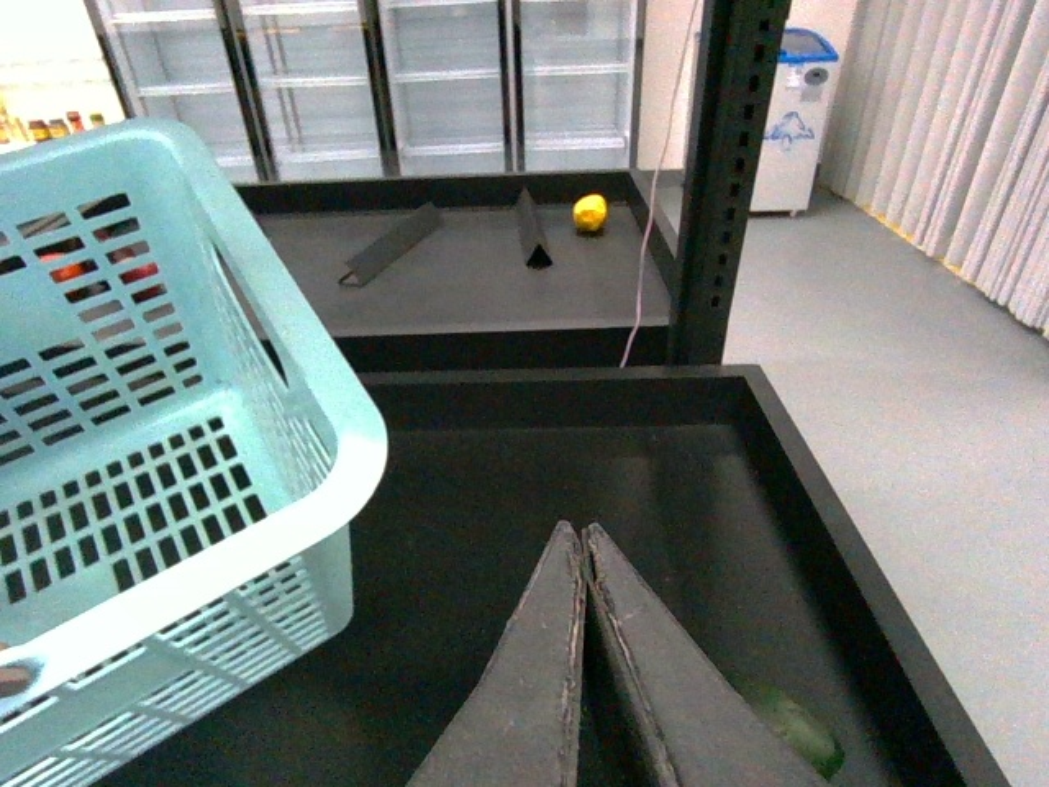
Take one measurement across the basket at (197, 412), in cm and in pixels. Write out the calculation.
True size ~ 30.0 cm
Edge pixels: (194, 133), (194, 720)
Size in the image = 720 - 133 = 587 px
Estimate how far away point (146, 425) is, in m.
0.44
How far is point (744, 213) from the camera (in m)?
0.68
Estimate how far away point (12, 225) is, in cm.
34.0
